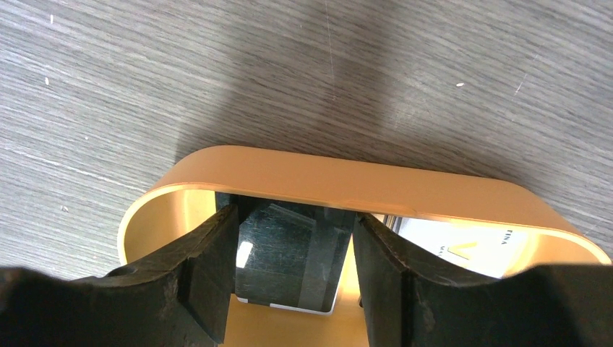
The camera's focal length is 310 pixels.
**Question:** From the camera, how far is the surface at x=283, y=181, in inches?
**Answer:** Roughly 4.3in

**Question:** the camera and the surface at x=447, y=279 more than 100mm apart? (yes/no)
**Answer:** No

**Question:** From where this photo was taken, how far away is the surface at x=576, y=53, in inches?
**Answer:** Roughly 4.5in

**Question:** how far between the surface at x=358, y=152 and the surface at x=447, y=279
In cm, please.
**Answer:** Roughly 8.1cm

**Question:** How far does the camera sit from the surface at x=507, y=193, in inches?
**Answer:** Roughly 4.8in

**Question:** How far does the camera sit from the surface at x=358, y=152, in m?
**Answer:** Roughly 0.140m

